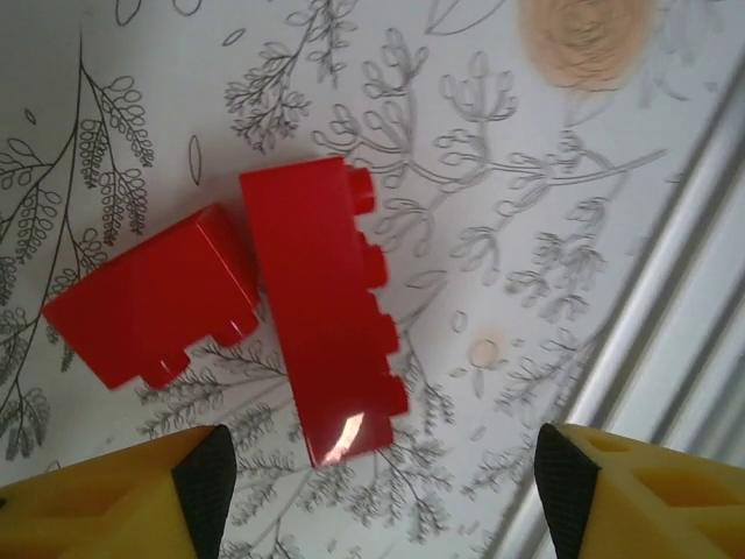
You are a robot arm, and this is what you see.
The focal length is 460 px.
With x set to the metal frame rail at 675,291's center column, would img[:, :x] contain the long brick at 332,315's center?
yes
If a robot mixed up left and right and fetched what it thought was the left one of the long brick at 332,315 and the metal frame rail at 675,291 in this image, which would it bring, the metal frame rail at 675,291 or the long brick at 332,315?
the metal frame rail
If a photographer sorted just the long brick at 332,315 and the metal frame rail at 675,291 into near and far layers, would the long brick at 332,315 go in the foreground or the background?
the foreground
